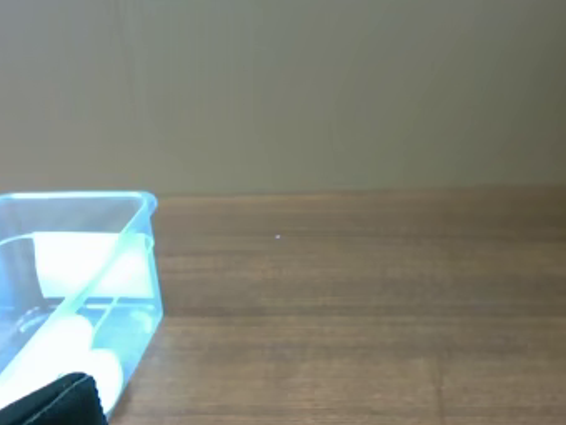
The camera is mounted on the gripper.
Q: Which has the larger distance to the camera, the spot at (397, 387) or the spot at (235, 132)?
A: The spot at (235, 132)
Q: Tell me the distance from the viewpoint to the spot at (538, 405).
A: 12.5 inches
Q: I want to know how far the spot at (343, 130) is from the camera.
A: 23.5 inches
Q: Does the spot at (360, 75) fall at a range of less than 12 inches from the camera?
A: No
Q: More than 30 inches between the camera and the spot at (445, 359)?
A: No
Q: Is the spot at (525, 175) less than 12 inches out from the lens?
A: No
